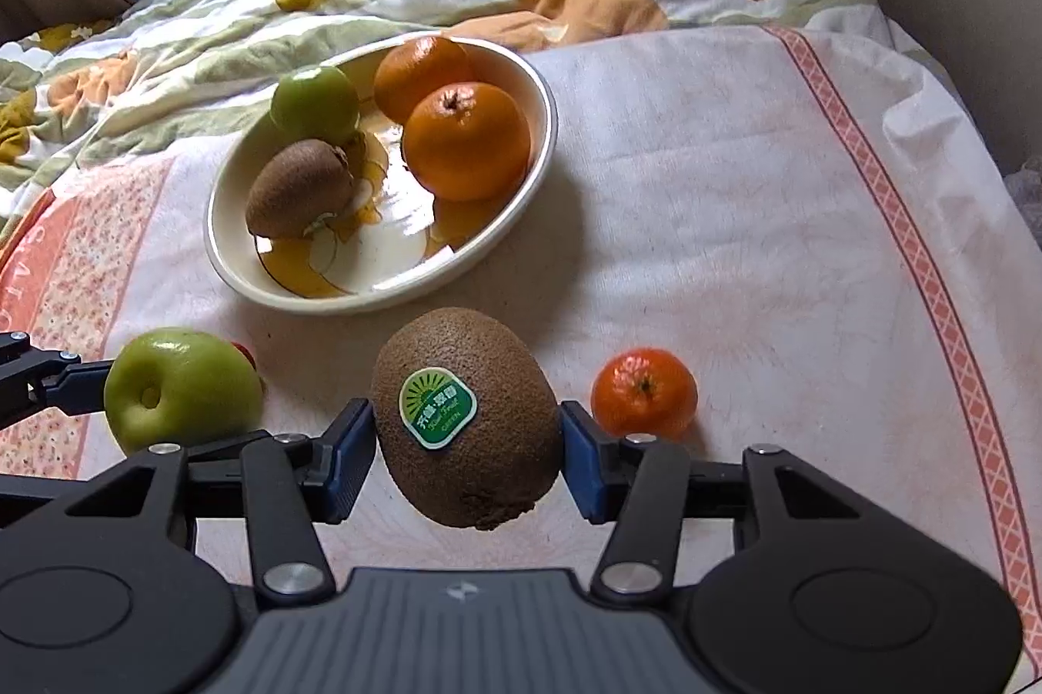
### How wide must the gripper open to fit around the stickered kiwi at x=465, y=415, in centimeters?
The stickered kiwi at x=465, y=415: about 4 centimeters.

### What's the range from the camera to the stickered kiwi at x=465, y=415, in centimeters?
Approximately 12 centimeters.

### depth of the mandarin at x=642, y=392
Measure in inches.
Around 7 inches.

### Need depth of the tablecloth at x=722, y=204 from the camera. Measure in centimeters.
Estimated at 26 centimeters.

